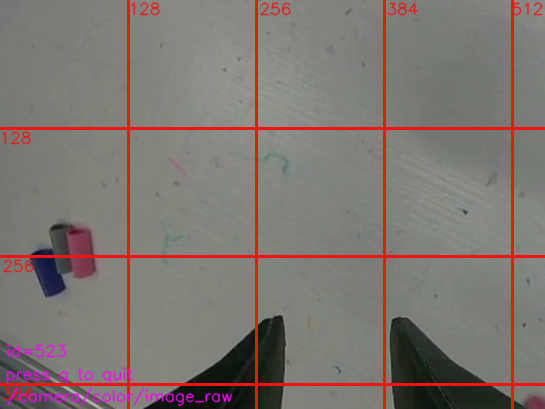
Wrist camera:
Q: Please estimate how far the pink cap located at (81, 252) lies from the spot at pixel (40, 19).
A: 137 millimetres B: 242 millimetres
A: A: 137 millimetres
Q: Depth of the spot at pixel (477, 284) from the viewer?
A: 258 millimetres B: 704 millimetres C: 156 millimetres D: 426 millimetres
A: A: 258 millimetres
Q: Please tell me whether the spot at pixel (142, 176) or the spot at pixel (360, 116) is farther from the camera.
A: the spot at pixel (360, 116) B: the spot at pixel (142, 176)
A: B: the spot at pixel (142, 176)
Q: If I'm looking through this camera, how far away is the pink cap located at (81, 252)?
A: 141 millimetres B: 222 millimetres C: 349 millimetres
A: C: 349 millimetres
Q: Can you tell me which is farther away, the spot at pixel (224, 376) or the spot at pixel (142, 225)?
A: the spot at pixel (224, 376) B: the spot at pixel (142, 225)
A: B: the spot at pixel (142, 225)
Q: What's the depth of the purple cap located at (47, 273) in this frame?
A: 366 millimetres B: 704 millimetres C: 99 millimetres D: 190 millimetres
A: A: 366 millimetres
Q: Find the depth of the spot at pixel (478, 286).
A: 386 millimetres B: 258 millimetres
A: B: 258 millimetres
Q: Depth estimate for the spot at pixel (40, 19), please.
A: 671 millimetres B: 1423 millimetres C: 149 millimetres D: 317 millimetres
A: D: 317 millimetres
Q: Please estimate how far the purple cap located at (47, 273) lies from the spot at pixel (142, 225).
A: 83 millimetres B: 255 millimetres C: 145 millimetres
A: A: 83 millimetres
